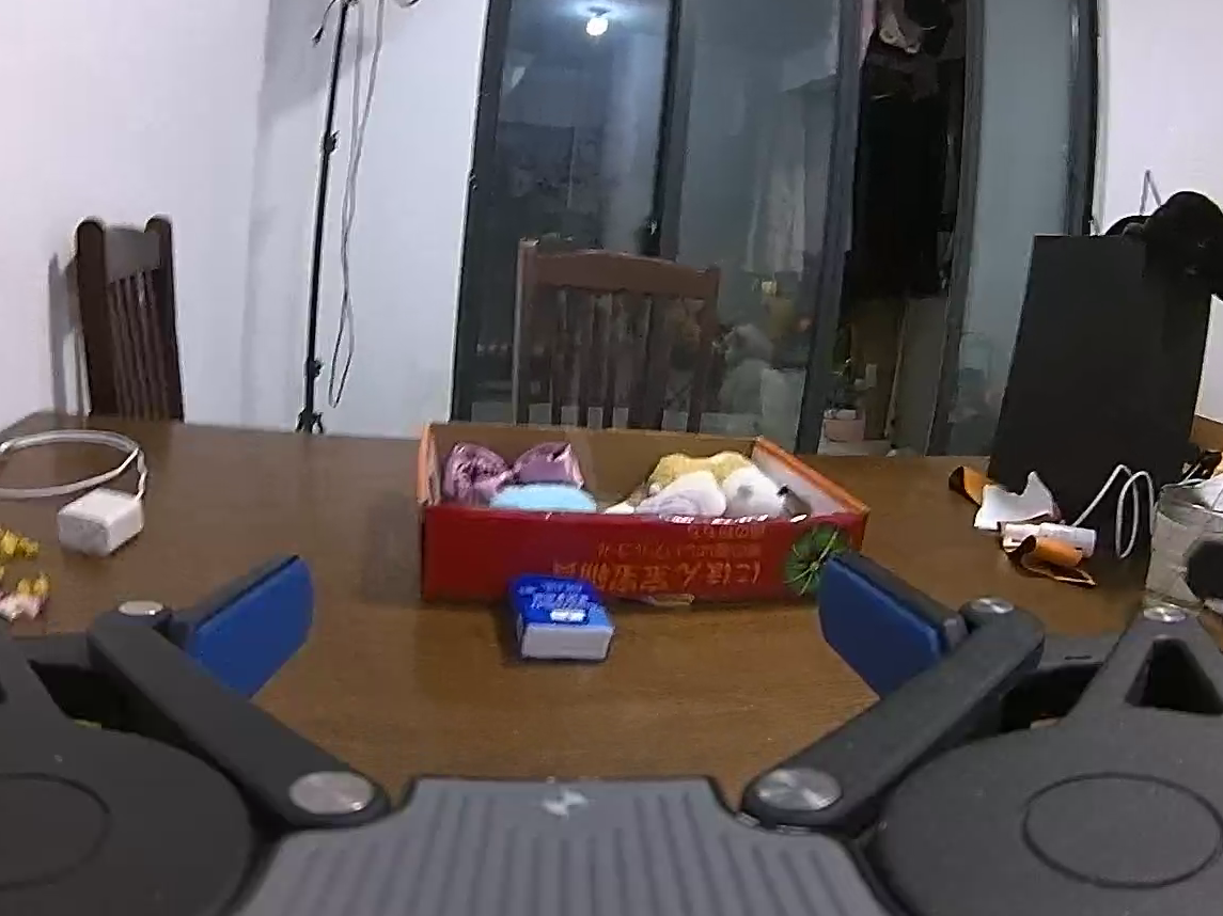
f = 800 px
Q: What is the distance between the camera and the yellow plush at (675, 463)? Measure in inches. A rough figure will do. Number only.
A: 29
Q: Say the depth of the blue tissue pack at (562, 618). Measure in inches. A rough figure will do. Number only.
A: 18
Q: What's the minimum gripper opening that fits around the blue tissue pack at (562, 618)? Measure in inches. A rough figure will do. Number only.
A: 2
